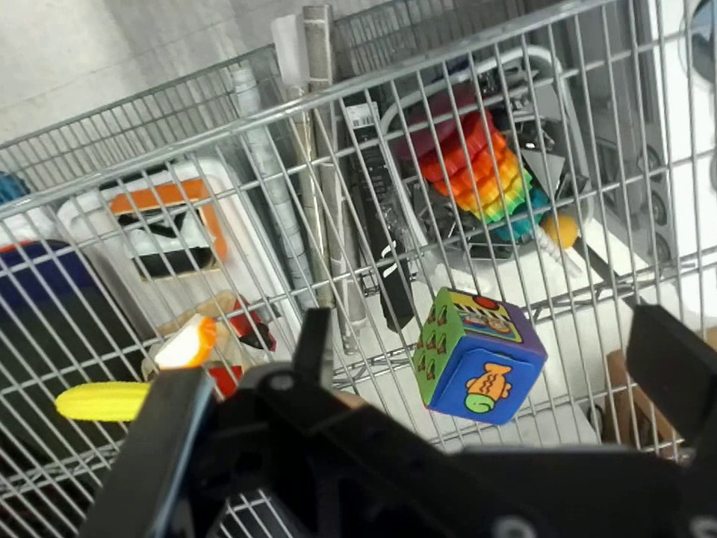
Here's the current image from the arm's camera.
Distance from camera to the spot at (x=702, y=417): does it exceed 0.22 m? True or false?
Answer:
False.
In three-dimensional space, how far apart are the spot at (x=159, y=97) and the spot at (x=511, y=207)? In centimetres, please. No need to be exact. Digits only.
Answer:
69
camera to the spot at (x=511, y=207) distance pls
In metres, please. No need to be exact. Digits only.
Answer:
0.81
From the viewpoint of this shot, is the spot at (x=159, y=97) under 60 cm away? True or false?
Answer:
False.
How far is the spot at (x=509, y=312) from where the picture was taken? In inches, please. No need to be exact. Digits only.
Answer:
18
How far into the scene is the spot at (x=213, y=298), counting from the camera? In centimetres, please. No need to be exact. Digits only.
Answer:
91
